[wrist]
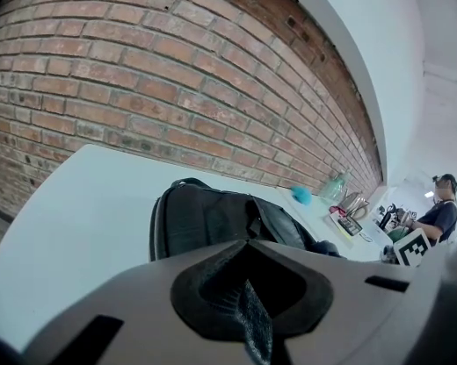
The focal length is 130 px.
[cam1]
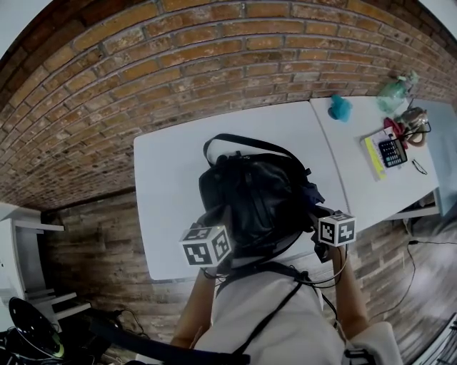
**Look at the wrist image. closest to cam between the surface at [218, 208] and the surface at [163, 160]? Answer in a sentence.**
The surface at [218, 208] is closer.

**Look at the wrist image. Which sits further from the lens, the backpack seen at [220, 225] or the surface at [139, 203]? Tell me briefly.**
Farther: the surface at [139, 203]

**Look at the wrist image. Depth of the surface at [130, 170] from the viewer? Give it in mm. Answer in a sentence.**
Its depth is about 336 mm.

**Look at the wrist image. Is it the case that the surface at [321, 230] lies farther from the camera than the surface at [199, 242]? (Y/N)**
Y

